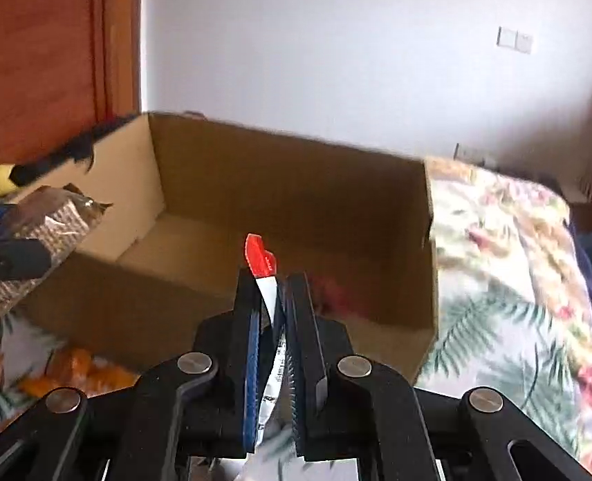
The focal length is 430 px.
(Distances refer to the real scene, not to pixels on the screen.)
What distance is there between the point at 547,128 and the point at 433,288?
6.594 feet

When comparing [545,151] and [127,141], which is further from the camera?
[545,151]

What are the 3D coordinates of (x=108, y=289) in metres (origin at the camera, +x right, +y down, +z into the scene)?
(-0.118, 0.034, 0.251)

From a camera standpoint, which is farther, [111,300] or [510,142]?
[510,142]

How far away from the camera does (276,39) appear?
1.942 metres

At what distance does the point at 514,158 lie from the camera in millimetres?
1927

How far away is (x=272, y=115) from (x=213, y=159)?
182.3cm

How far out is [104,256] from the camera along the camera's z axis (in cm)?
39.3

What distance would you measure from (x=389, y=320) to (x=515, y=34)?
1.830 metres

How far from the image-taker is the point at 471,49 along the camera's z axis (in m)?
1.706

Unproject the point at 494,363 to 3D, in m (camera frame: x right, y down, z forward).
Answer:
(0.182, 0.119, 0.352)

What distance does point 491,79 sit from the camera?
5.752 feet

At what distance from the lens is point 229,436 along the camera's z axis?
7.5 cm

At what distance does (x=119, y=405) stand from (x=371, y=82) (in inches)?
81.28

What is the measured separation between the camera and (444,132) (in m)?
1.968

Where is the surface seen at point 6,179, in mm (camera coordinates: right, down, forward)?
(-545, -95, 665)

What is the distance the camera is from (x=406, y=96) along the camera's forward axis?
1.927m

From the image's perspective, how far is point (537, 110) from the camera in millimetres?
1760

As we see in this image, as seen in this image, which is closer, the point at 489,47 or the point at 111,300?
the point at 111,300

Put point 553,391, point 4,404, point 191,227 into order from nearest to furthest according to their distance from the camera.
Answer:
point 4,404
point 553,391
point 191,227

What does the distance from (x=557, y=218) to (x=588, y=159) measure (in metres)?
1.060

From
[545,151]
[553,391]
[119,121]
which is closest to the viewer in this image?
[553,391]

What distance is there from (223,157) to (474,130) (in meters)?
1.810
